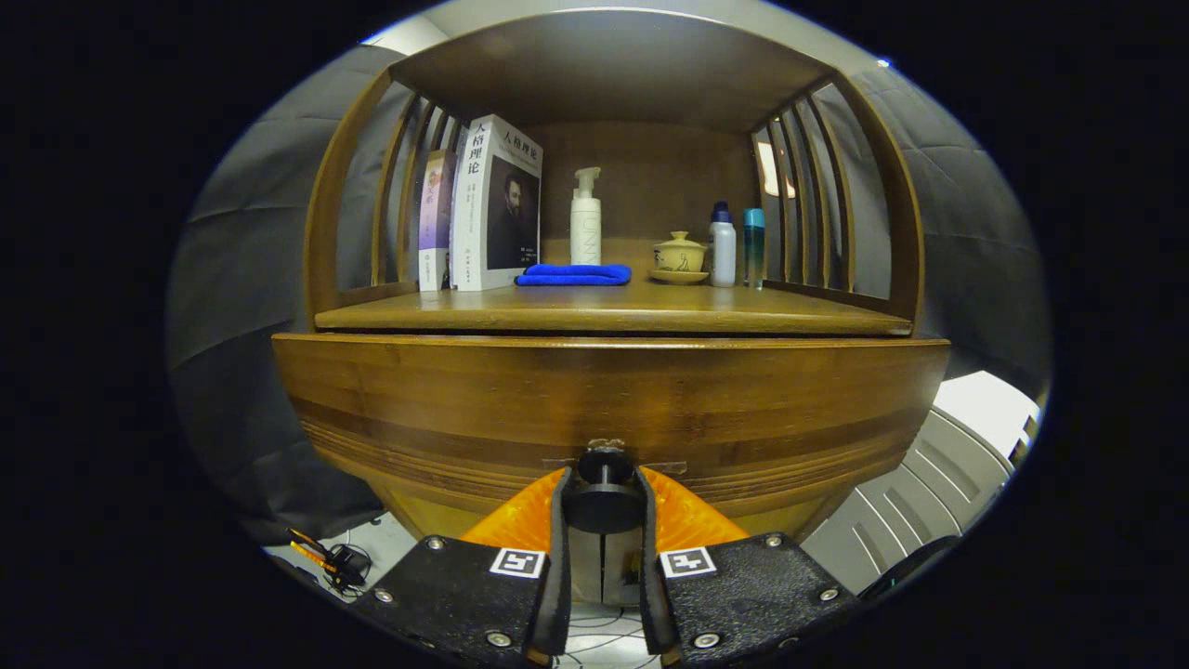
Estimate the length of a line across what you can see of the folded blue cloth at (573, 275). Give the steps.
Physical size ≈ 13.9 cm
Edge pixels: (519, 275), (630, 275)
Size in pixels = 630 − 519 = 111 px
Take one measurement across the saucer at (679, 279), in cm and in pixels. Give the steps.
Physical size ≈ 7.3 cm
Edge pixels: (650, 276), (704, 278)
Size in pixels = √((704 − 650)² + (278 − 276)²) = 54 px
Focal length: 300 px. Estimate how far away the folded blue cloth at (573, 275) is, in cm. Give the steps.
Distance = focal length × physical size ÷ size in pixels = 300 × 13.9 ÷ 111 = 37.6 cm
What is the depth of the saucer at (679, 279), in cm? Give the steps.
Distance = focal length × physical size ÷ size in pixels = 300 × 7.3 ÷ 54 = 40.6 cm
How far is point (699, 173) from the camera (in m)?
0.441
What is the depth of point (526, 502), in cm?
10.7
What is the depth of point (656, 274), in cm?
39.5
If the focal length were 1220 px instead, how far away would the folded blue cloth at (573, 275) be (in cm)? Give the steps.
Distance = focal length × physical size ÷ size in pixels = 1220 × 13.9 ÷ 111 = 152.8 cm
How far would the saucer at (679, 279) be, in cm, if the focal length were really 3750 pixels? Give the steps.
Distance = focal length × physical size ÷ size in pixels = 3750 × 7.3 ÷ 54 = 506.9 cm
